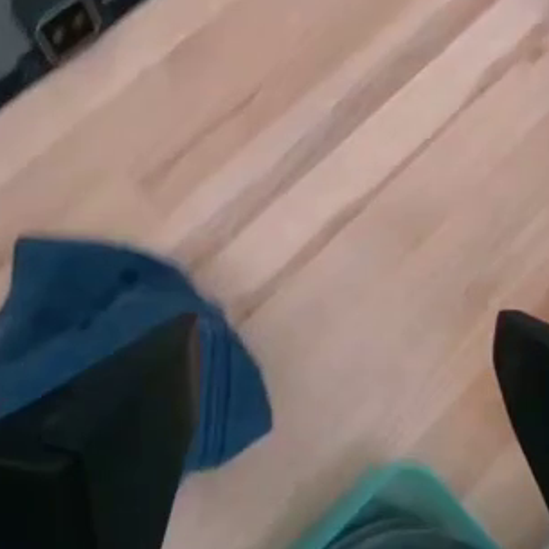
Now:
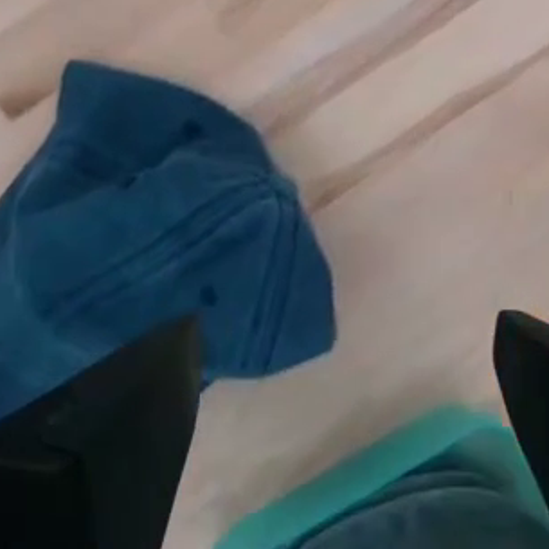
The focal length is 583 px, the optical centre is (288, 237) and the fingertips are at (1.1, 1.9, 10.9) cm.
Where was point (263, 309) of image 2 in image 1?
[211, 402]
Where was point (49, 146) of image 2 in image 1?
[9, 308]
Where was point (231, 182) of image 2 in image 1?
[169, 311]
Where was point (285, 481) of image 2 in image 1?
out of view
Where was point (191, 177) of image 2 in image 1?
[137, 312]
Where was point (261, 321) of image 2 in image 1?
[212, 417]
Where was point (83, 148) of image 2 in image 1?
[41, 305]
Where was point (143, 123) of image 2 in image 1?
[88, 277]
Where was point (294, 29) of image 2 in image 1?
[199, 187]
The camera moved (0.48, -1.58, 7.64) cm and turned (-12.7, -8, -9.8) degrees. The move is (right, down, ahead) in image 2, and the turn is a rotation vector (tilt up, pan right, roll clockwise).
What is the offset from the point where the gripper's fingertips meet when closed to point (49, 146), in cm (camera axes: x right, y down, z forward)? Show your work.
In image 1: (9, 308)
Lens distortion: small
Corrected for the turn = (9, 308) rotated by (12.7, 8, 9.8) degrees = (105, 139)
Parallax in x = 105 - 49 = 56 px
Pixels from centre = 105 - 288 = -183 px
Depth = (focal length * move right - pixels from centre * move ahead) / parallax = (583 * 0.48 - (-183) * 7.64) / 56 = (279.84 - (-1398.12)) / 56 = 1677.96 / 56 = 30.0 cm
Right of the camera = (x - centre x) * depth / focal length = (49 - 288) * 30.0 / 583 = -12.3 cm
Down from the camera = (y - centre y) * depth / focal length = (146 - 237) * 30.0 / 583 = -4.7 cm
From the fingertips = (right, down, depth) - fingertips = (-12.3, -4.7, 30.0) - (1.1, 1.9, 10.9) = (-13.4, -6.6, 19.1) cm
Would closing now pinch that exact spot? no
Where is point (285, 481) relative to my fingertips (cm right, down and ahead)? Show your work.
In image 1: out of view, so can't triangulate
Depth: about 33.1 cm
Right of the camera = (x - centre x) * depth / focal length = (285 - 288) * 33.1 / 583 = -0.2 cm
Down from the camera = (y - centre y) * depth / focal length = (481 - 237) * 33.1 / 583 = 13.9 cm
From the fingertips = (right, down, depth) - fingertips = (-0.2, 13.9, 33.1) - (1.1, 1.9, 10.9) = (-1.3, 12.0, 22.2) cm
Would closing now pinch that exact spot? no
